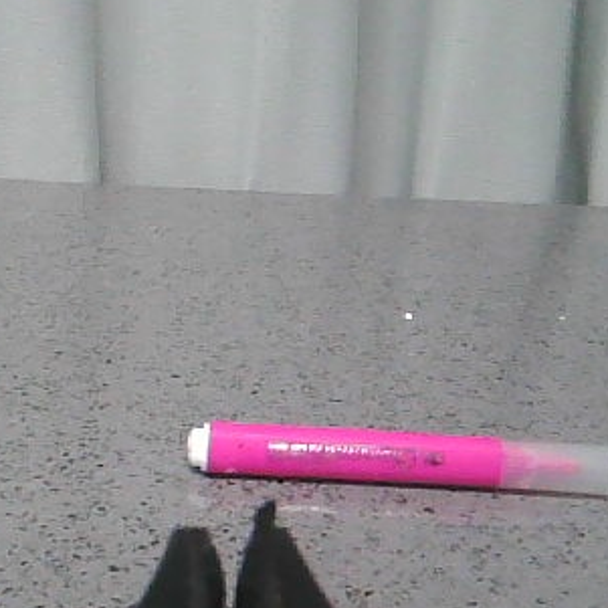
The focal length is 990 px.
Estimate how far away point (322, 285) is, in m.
0.478
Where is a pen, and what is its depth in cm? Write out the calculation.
Pixel: (225, 447)
Endpoints: (399, 482), (401, 433)
Apparent size = sqrt((401 - 399)^2 + (482 - 433)^2) = 49 px
Real size: about 1.5 cm
Distance = focal length * real size / apparent size = 990 * 1.5 / 49 = 30.3 cm
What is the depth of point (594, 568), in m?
0.280
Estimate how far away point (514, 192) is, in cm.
64.4
